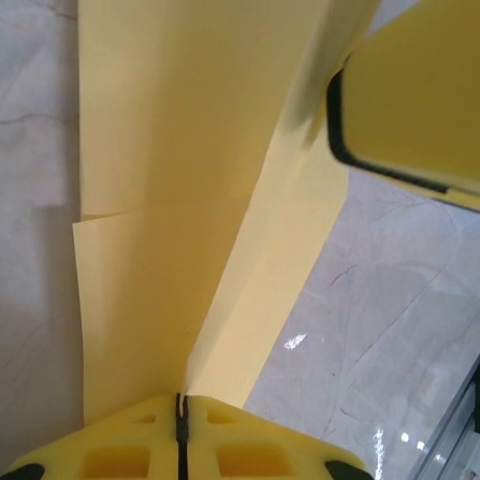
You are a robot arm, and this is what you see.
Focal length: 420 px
The yellow creased paper sheet located at (198, 117) lies ahead of the gripper tips, along the gripper axis, by 2.2 centimeters.
Relative to the jaws, the side-to-side position of the yellow creased paper sheet located at (198, 117) is 0.3 centimeters right.
From the hand camera's perspective, the yellow creased paper sheet located at (198, 117) is offset from the gripper centerline by 6.1 centimeters up.
